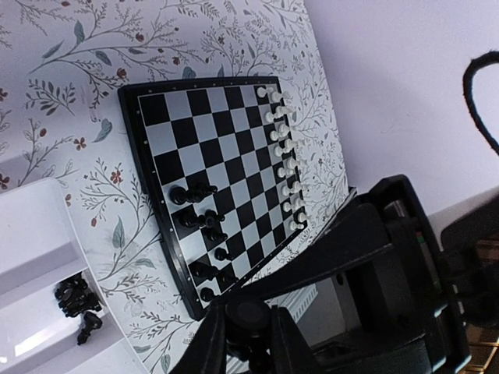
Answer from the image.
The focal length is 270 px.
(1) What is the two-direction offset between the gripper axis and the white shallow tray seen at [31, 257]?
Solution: left by 18.8 cm, down by 4.5 cm
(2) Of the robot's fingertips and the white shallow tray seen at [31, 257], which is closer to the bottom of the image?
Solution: the robot's fingertips
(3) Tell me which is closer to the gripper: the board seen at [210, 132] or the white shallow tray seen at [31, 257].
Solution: the white shallow tray
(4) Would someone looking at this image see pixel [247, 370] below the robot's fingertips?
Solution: yes
